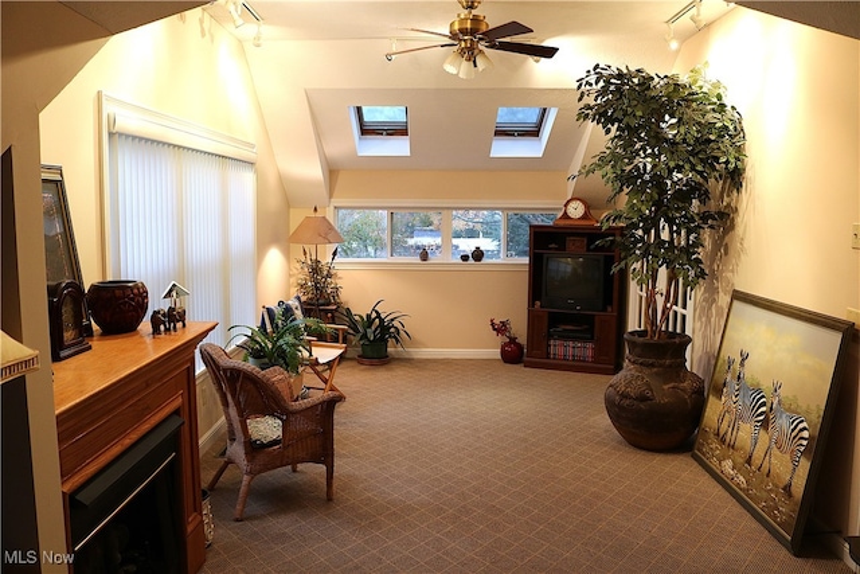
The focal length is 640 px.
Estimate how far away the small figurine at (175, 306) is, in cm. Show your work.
Opposite edges: (176, 281), (171, 330)
Real size ~ 21.4 cm
Apparent size = sqrt((176 - 171)**2 + (330 - 281)**2) = 49 px
Depth = focal length * real size / apparent size = 640 * 21.4 / 49 = 279.5 cm
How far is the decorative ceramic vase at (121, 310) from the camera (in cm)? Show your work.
Opposite edges: (85, 301), (149, 301)
Real size ~ 25.5 cm
Apparent size = 149 - 85 = 64 px
Depth = focal length * real size / apparent size = 640 * 25.5 / 64 = 255.0 cm
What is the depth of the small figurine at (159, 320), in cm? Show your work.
Opposite edges: (157, 309), (160, 334)
Real size ~ 10.5 cm
Apparent size = sqrt((160 - 157)**2 + (334 - 309)**2) = 25 px
Depth = focal length * real size / apparent size = 640 * 10.5 / 25 = 268.8 cm
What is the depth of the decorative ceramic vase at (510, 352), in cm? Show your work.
Opposite edges: (512, 338), (512, 364)
Real size ~ 27.7 cm
Apparent size = 364 - 338 = 26 px
Depth = focal length * real size / apparent size = 640 * 27.7 / 26 = 681.8 cm
